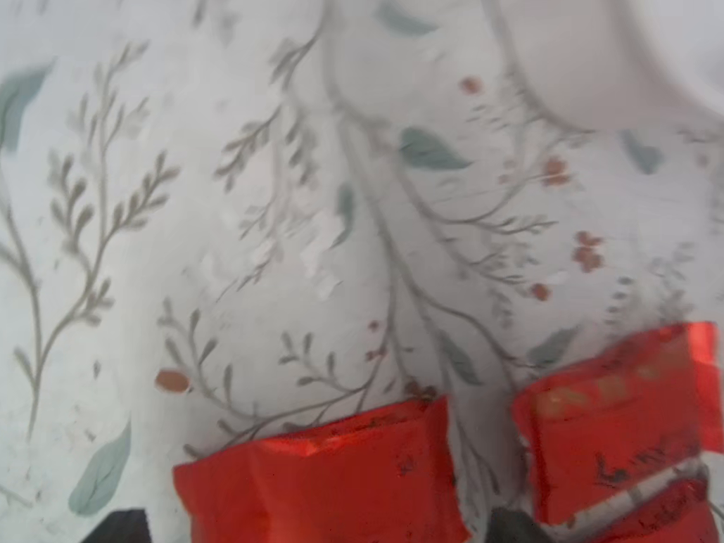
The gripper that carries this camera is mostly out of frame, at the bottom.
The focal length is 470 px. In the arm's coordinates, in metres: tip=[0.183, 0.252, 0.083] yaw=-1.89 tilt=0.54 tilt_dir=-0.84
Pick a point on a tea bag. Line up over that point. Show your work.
Tea bag: at (304, 487)
Going straight down, the gripper lands at: (266, 439)
Gap right in the image ≈ 0.011 m
Gap up in the image ≈ -0.015 m
Image right, in the arm's axes = (cos(yaw), sin(yaw)) = (cos(-1.89), sin(-1.89)) = (-0.314, -0.949)
Image up, in the arm's axes = (-sin(yaw), cos(yaw)) = (0.949, -0.314)
Move = gap right × image right + gap up × image up = 0.011 × (-0.314, -0.949) + (-0.015) × (0.949, -0.314) = (-0.018, -0.006) m
New position = tip + move = (0.183, 0.252) + (-0.018, -0.006) = (0.165, 0.246) m
Distance to move = √((-0.018)² + (-0.006)²) = 0.019 m
Already lined up (within 0.02 m)? 0.019 < 0.02, so yes
